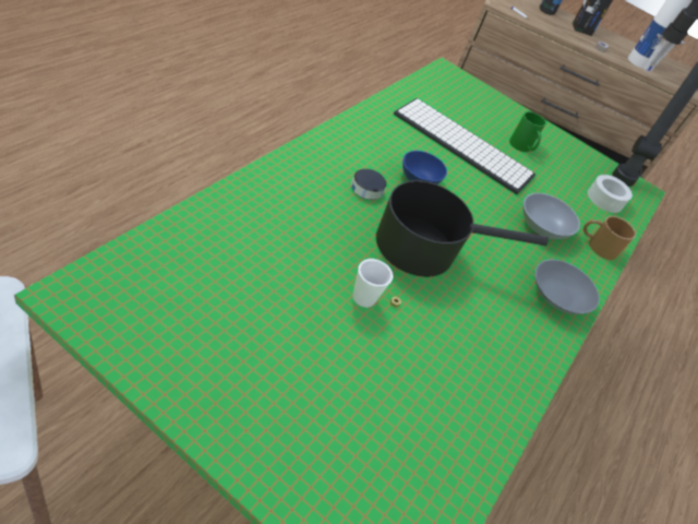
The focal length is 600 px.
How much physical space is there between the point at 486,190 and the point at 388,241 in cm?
45.2

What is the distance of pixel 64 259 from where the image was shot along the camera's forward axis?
73.52 inches

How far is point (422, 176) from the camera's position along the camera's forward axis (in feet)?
5.28

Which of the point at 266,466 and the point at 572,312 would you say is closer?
the point at 266,466

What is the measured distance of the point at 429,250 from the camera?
1292mm

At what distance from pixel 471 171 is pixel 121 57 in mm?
1777

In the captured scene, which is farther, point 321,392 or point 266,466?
point 321,392

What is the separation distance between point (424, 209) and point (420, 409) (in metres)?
0.53

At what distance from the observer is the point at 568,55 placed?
2.21 m

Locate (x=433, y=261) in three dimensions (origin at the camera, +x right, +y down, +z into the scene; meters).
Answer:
(0.185, -0.001, 1.320)

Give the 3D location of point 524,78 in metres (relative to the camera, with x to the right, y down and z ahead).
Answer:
(0.675, -0.708, 2.319)

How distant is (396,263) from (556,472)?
94.8 centimetres

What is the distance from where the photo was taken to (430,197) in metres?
1.44

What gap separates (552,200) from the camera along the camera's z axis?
1629mm

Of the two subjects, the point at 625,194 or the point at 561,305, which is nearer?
the point at 561,305

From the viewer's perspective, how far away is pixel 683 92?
167.0 centimetres

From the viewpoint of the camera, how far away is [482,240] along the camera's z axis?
1.50 metres
